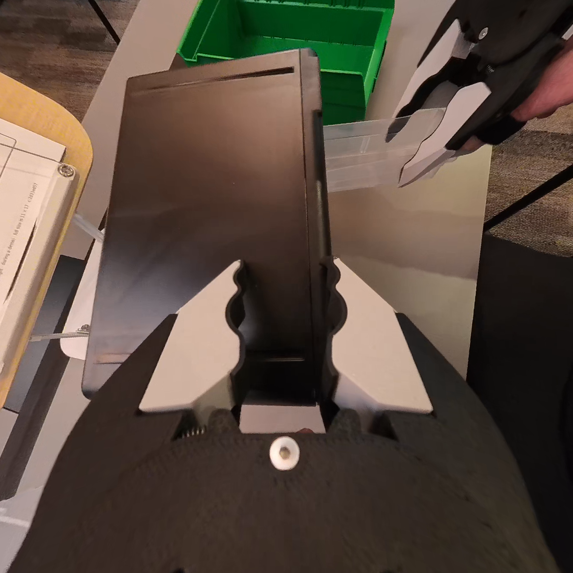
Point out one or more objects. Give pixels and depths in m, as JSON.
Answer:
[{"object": "drawer", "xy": [356, 155], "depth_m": 0.271}, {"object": "green bin", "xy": [279, 31], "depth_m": 0.463}, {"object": "grey table", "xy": [403, 248], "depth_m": 0.363}, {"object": "black cabinet", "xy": [210, 186], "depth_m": 0.169}]

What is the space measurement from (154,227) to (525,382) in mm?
454

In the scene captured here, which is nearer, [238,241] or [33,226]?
[238,241]

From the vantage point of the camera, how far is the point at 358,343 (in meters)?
0.08

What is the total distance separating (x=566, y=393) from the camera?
29.7 cm

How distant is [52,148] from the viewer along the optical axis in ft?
0.80

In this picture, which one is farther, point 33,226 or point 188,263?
point 33,226

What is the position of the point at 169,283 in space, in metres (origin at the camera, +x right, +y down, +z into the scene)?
(-0.077, -0.002, 0.158)

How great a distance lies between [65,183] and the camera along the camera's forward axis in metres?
0.23

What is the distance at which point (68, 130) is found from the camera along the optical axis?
0.26 meters

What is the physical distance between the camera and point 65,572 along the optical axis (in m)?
0.04

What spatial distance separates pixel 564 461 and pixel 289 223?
429mm

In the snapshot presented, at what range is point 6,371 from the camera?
0.21 meters

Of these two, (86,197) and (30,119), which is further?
(86,197)

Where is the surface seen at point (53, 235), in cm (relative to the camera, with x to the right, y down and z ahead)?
(-22.3, -4.9, 23.1)

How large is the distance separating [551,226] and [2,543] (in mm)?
1674

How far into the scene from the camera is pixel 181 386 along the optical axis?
6.6cm

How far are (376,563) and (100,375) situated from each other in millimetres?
174
